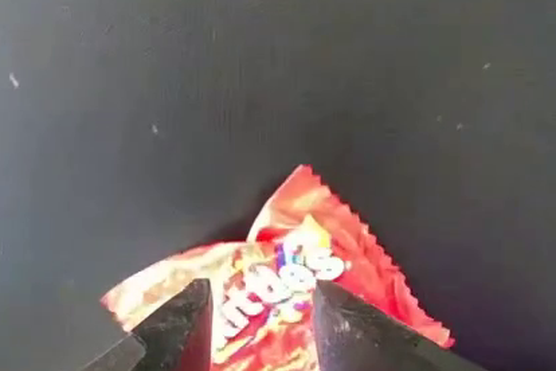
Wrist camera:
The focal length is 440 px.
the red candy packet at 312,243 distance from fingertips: 2 cm
